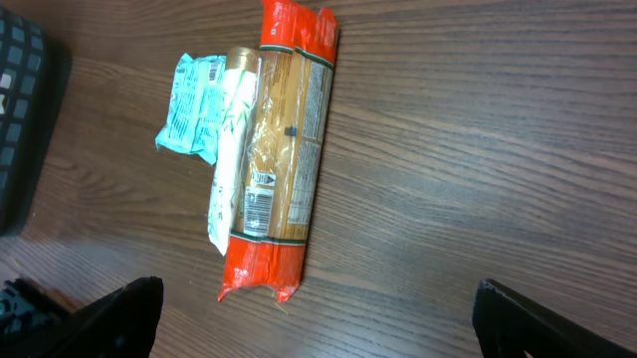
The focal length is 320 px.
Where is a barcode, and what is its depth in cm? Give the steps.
Pixel: (260, 195)
Edges: (254, 235), (260, 188)
Apparent span = √((260 − 254)² + (235 − 188)²) = 47 px
Actual span ≈ 4.3 cm
Depth = focal length × actual span ÷ apparent span = 320 × 4.3 ÷ 47 = 29.3 cm
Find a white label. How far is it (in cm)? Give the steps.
Pixel: (306, 173)
Edges: (297, 222), (311, 142)
Apparent span = √((311 − 297)² + (222 − 142)²) = 81 px
Actual span ≈ 8.0 cm
Depth = focal length × actual span ÷ apparent span = 320 × 8.0 ÷ 81 = 31.6 cm
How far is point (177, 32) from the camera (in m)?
0.436
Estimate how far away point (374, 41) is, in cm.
33.0
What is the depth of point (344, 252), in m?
0.323
